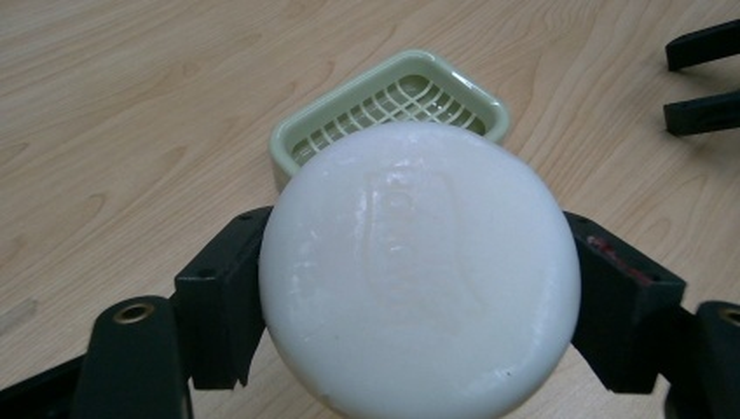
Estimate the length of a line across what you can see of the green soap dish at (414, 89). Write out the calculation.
Real size ≈ 12.2 cm
Edges: (273, 135), (483, 89)
Size in the image = √((483 − 273)² + (135 − 89)²) = 215 px
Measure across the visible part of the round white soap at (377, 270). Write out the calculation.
Real size ≈ 6.2 cm
Edges: (260, 270), (578, 270)
Size in the image = 578 − 260 = 318 px
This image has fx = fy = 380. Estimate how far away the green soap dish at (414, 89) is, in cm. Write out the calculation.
Depth = focal length × real size / size in the image = 380 × 12.2 / 215 = 21.6 cm
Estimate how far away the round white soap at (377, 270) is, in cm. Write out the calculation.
Depth = focal length × real size / size in the image = 380 × 6.2 / 318 = 7.4 cm
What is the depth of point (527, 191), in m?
0.077
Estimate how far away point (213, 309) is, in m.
0.067
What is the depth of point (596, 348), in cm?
7.5
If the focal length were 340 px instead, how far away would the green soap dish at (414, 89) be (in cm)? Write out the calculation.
Depth = focal length × real size / size in the image = 340 × 12.2 / 215 = 19.3 cm
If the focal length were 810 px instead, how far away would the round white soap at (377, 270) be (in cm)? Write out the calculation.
Depth = focal length × real size / size in the image = 810 × 6.2 / 318 = 15.8 cm
